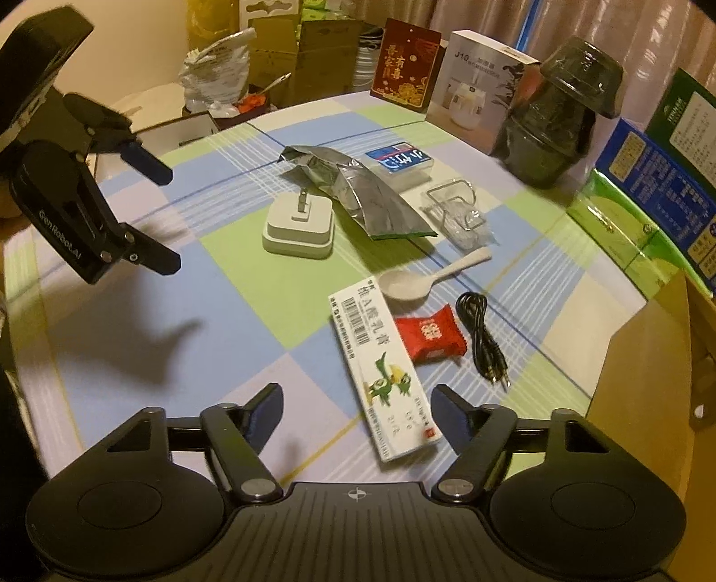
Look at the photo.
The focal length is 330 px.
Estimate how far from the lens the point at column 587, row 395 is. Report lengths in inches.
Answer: 10.2 inches
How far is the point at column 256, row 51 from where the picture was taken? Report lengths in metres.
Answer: 0.969 metres
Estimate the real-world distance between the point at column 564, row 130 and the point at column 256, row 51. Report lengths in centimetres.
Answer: 109.9 centimetres
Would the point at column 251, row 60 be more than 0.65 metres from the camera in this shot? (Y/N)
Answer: Y
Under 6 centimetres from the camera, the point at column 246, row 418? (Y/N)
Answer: N
